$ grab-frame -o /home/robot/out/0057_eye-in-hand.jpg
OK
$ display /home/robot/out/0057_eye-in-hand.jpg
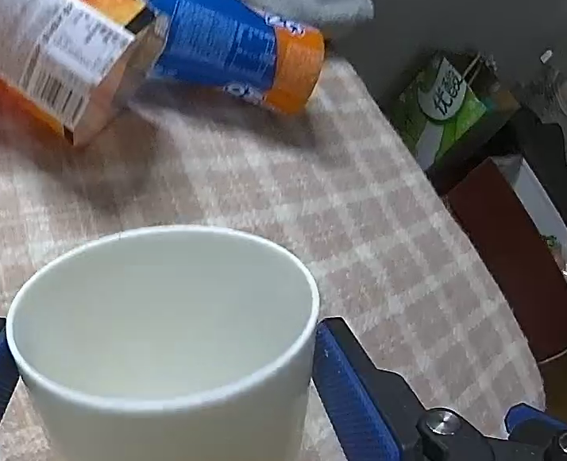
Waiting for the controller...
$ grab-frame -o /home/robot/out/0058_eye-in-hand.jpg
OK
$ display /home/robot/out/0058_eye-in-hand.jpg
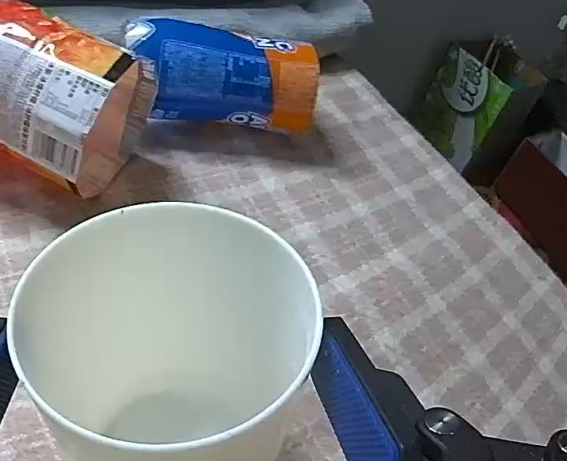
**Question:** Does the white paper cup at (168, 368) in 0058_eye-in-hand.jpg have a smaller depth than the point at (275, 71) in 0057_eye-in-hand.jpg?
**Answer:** Yep.

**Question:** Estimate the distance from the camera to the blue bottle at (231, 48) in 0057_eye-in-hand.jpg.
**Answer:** Around 26.6 centimeters.

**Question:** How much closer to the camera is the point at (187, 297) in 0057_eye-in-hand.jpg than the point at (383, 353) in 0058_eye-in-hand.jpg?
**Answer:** 10.1 centimeters.

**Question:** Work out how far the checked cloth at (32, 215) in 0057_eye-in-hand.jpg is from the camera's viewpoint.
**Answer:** Around 19.6 centimeters.

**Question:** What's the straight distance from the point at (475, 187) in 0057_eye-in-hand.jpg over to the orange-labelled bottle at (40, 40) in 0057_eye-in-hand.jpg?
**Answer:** Around 65.1 centimeters.

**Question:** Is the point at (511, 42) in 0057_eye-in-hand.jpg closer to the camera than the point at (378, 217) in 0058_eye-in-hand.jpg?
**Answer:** Nope.

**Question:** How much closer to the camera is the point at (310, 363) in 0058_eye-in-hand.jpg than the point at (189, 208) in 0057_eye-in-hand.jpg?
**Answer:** 14.3 centimeters.

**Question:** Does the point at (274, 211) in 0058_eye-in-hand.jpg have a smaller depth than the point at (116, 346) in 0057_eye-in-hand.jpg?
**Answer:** Nope.

